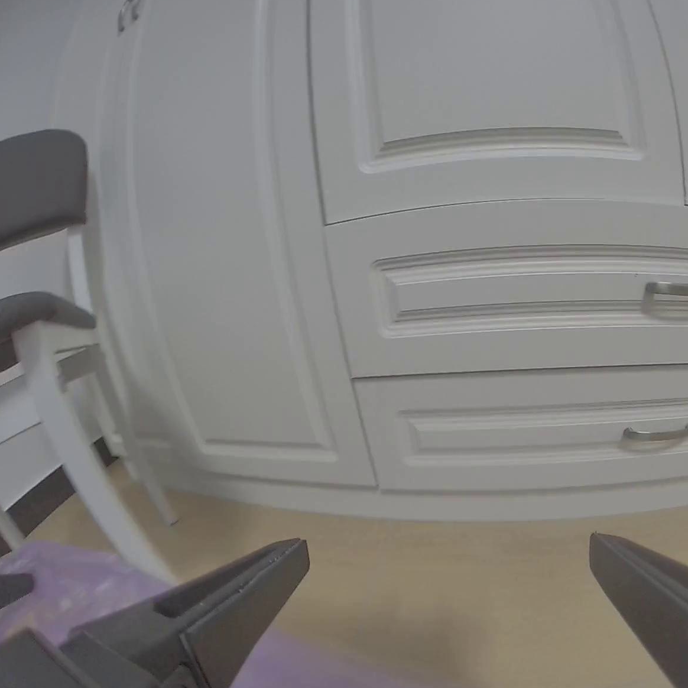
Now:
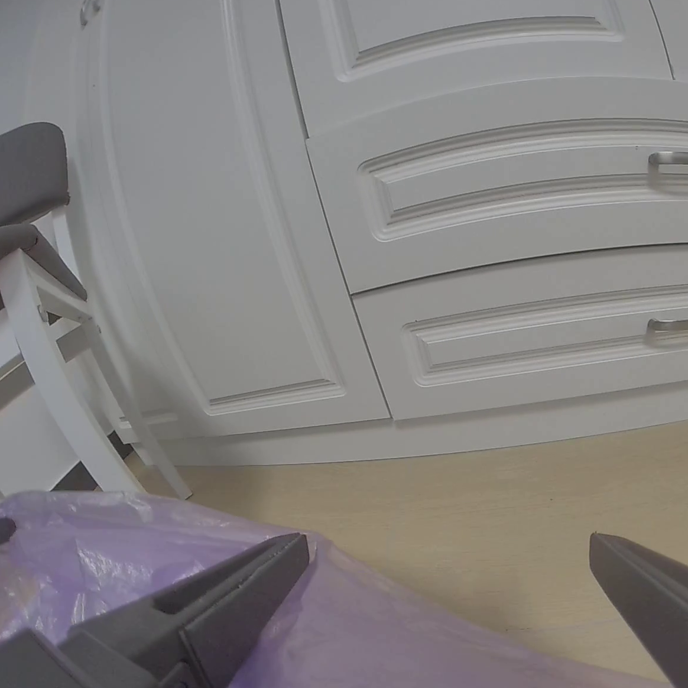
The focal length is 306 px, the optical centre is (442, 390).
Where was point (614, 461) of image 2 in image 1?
[578, 547]
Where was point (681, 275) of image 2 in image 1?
[661, 391]
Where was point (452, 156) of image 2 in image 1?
[461, 267]
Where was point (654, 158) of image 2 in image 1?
[651, 287]
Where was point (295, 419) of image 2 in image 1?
[287, 472]
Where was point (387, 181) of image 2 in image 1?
[397, 282]
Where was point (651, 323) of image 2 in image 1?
[626, 432]
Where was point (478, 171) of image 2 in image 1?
[483, 286]
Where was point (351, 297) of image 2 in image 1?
[352, 379]
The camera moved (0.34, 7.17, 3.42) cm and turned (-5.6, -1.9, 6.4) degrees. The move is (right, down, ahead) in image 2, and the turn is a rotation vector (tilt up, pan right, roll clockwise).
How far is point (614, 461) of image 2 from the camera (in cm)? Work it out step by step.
Same point in image 1: (578, 547)
Lens distortion: too large to triangulate
Depth by eye: about 37.8 cm
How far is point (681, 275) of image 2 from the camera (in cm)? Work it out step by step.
Same point in image 1: (661, 391)
Lens distortion: too large to triangulate
Depth by eye: about 28.7 cm
